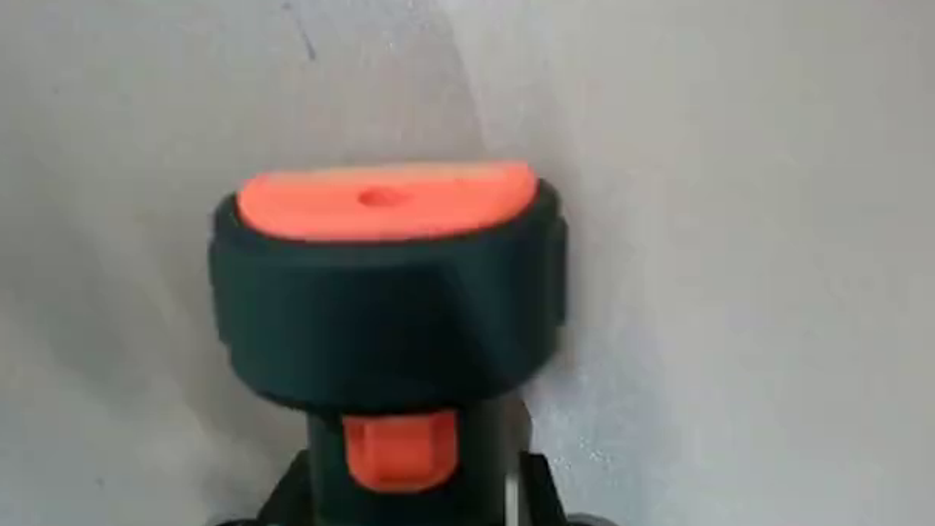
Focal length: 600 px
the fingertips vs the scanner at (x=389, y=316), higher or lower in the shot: lower
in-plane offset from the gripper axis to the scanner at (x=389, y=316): left 0.0 inches; up 2.2 inches
